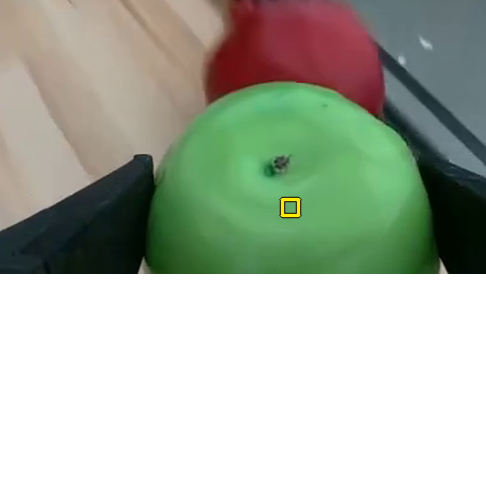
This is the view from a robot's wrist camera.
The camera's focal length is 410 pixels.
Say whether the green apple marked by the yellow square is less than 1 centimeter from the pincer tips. no
